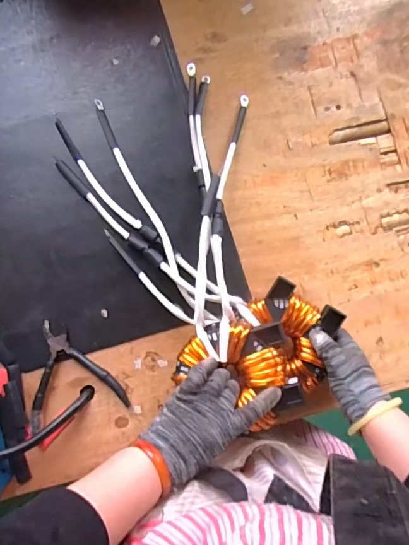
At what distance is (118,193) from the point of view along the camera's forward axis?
1.868 ft

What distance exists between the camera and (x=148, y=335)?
572 millimetres

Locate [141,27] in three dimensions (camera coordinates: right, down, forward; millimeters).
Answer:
(-94, -362, 597)

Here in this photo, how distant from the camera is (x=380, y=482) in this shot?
0.239 meters

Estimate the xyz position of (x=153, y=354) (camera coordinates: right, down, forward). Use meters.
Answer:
(-0.072, 0.114, 0.566)

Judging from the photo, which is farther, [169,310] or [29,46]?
[29,46]

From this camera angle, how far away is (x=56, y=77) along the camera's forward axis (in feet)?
1.883

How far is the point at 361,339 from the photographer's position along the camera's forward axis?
0.586m

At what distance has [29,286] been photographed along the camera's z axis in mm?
554

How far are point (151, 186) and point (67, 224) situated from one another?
5.05 inches

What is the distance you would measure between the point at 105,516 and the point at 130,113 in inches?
19.57

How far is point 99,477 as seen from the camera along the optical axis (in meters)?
0.366

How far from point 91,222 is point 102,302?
11.2 cm

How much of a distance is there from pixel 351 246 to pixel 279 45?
0.319 metres

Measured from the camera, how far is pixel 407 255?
0.599 m

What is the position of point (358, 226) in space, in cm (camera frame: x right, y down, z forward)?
(22.7, -6.9, 59.9)

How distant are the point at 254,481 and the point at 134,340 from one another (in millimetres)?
237

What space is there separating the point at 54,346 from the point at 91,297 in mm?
81

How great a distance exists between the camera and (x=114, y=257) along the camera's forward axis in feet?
1.873
